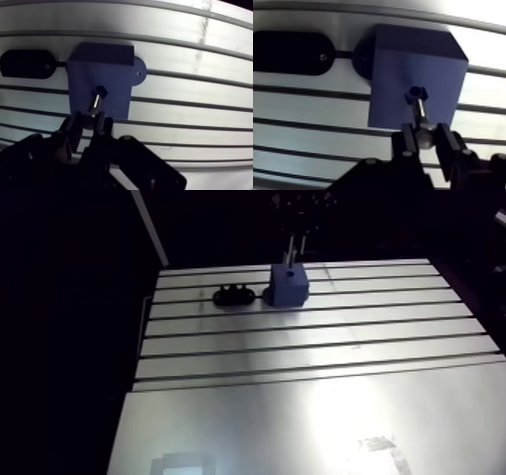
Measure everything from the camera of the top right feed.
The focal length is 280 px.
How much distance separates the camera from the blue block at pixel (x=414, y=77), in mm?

217mm.

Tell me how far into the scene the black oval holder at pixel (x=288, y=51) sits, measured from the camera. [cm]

26.8cm.

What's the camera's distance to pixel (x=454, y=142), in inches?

5.8in.

